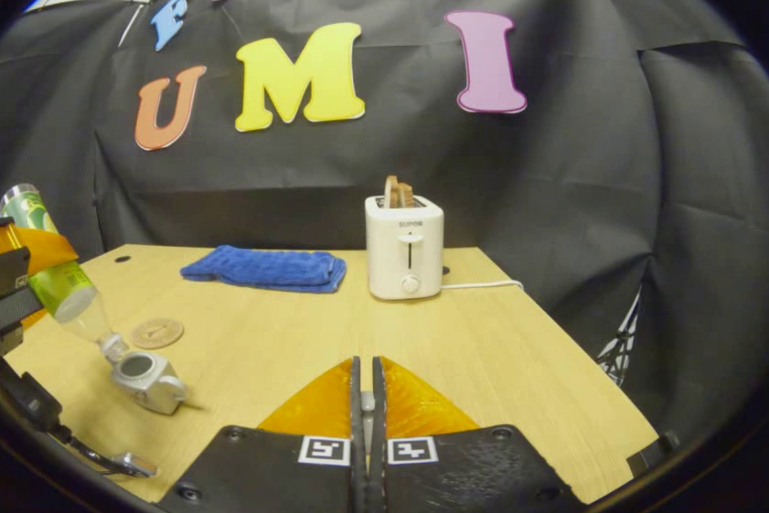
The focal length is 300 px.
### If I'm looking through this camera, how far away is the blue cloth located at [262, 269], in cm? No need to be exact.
61

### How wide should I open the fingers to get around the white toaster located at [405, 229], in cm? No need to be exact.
12

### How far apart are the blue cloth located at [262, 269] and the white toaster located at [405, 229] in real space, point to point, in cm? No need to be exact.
33

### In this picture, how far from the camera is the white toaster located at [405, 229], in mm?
451

